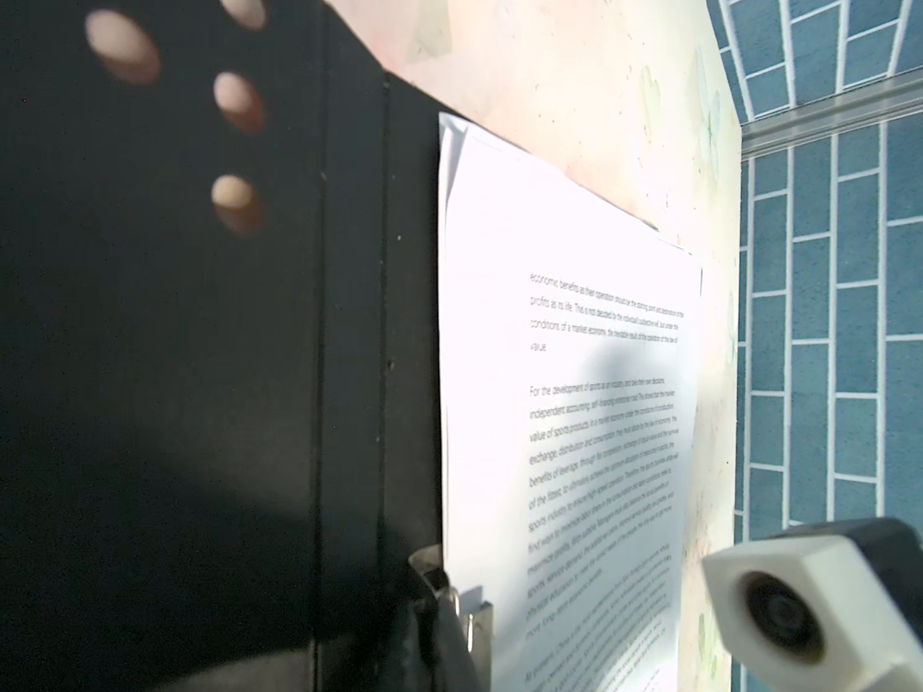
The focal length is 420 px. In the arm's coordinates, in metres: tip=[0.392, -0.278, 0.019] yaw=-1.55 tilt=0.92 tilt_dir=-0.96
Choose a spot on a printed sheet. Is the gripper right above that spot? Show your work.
Printed sheet: at (570, 420)
Going straight down, the gripper lands at: (403, 605)
Gap right in the image ~ 0.084 m
Gap up in the image ~ 0.033 m
Image right, in the arm's axes = (cos(yaw), sin(yaw)) = (cos(-1.55), sin(-1.55)) = (0.021, -1.000)
Image up, in the arm's axes = (-sin(yaw), cos(yaw)) = (1.000, 0.021)
Move = gap right * image right + gap up * image up = 0.084 * (0.021, -1.000) + 0.033 * (1.000, 0.021) = (0.035, -0.083) m
Target = tip + move = (0.392, -0.278) + (0.035, -0.083) = (0.427, -0.361) m
Distance to move = sqrt(0.035**2 + (-0.083)**2) = 0.090 m
Lined up (within 0.02 m)? 0.090 >= 0.02, so no
